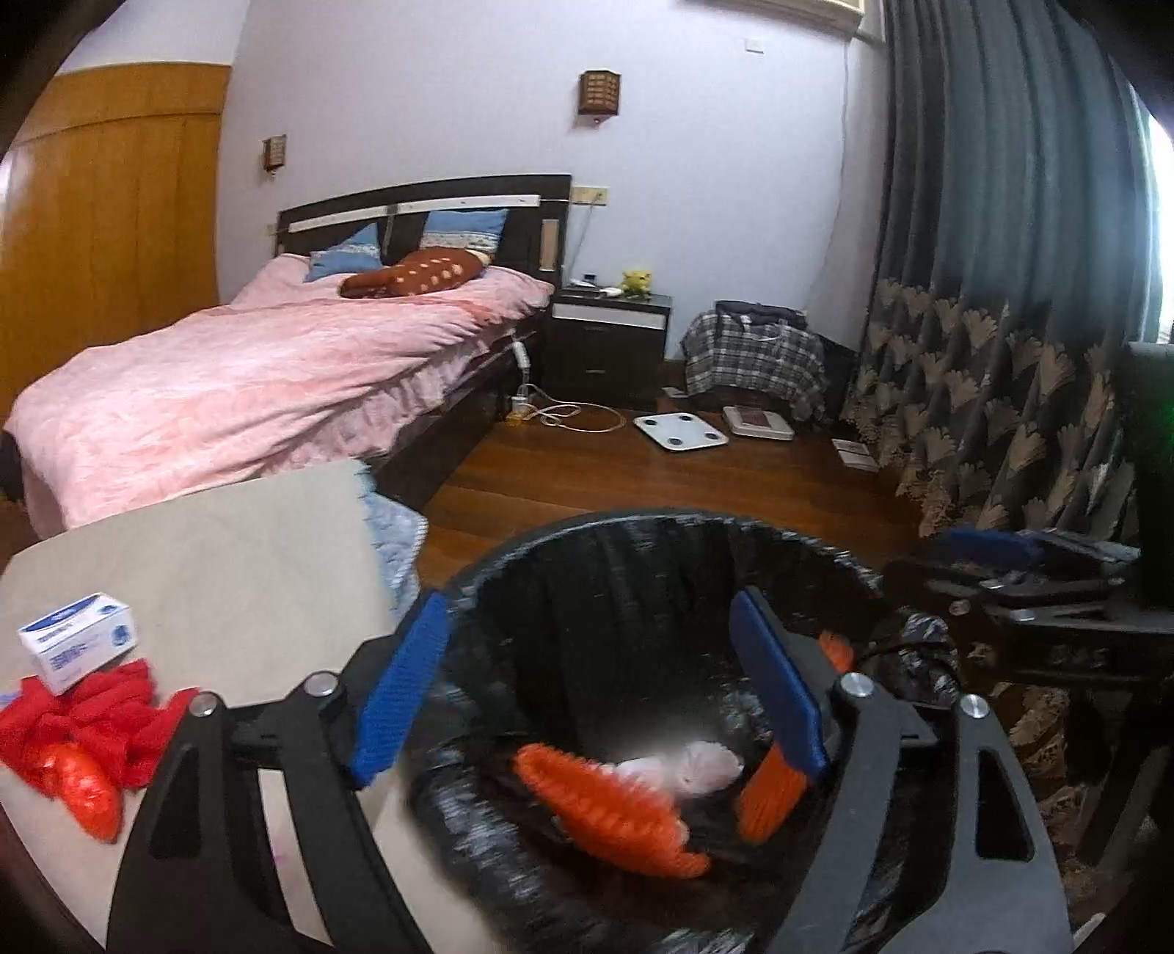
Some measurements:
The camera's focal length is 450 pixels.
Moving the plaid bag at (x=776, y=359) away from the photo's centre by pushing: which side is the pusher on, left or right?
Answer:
left
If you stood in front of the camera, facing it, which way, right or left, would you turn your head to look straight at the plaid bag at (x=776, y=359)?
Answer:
left
